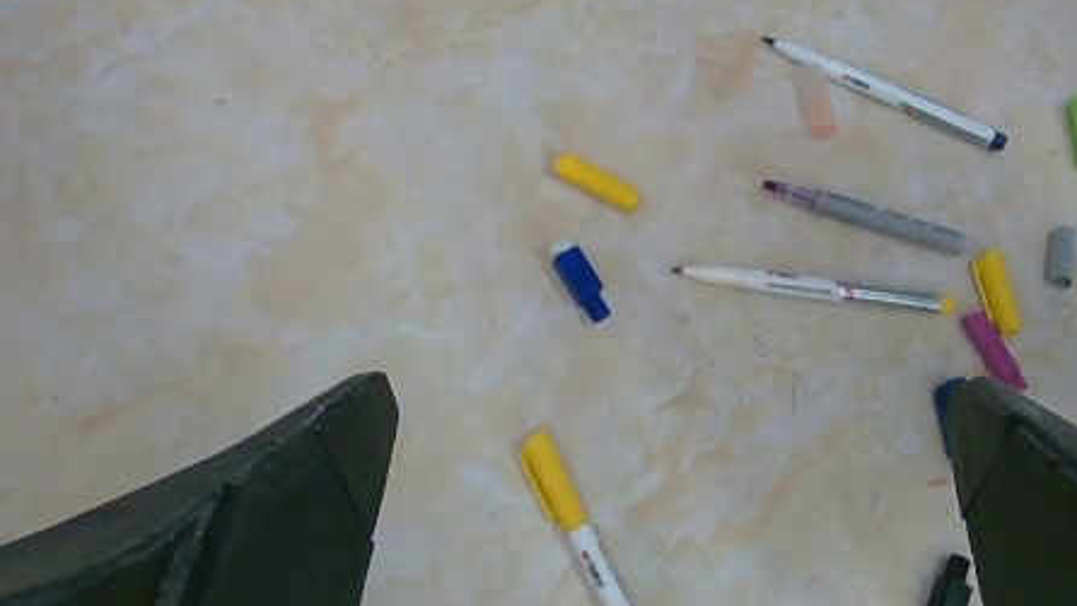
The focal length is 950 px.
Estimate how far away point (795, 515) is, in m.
0.40
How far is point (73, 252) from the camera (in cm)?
38.5
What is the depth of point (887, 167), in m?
0.47
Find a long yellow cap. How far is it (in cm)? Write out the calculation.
Pixel: (551, 484)
Endpoints: (529, 437), (574, 528)
Apparent span = √((574 - 529)² + (528 - 437)²) = 102 px
Actual span ≈ 4.0 cm
Depth = focal length · actual span / apparent span = 950 · 4.0 / 102 = 37.3 cm
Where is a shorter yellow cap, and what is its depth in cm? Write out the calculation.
Pixel: (573, 170)
Endpoints: (555, 160), (639, 202)
Apparent span = √((639 - 555)² + (202 - 160)²) = 94 px
Actual span ≈ 4.3 cm
Depth = focal length · actual span / apparent span = 950 · 4.3 / 94 = 43.5 cm
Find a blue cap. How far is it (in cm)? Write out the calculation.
Pixel: (585, 286)
Endpoints: (559, 243), (603, 318)
Apparent span = √((603 - 559)² + (318 - 243)²) = 87 px
Actual span ≈ 3.8 cm
Depth = focal length · actual span / apparent span = 950 · 3.8 / 87 = 41.5 cm
